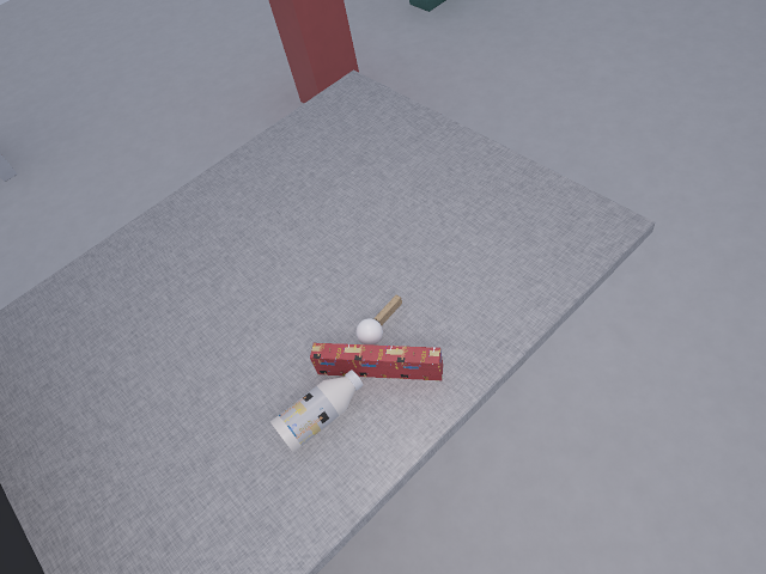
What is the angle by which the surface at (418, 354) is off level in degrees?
0°
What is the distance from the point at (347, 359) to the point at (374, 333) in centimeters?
6.8cm
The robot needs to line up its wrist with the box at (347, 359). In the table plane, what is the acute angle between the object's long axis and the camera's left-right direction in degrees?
8°
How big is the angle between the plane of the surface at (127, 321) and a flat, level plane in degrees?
0°
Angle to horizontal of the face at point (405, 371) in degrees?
90°
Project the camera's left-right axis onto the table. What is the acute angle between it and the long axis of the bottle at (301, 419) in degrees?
39°
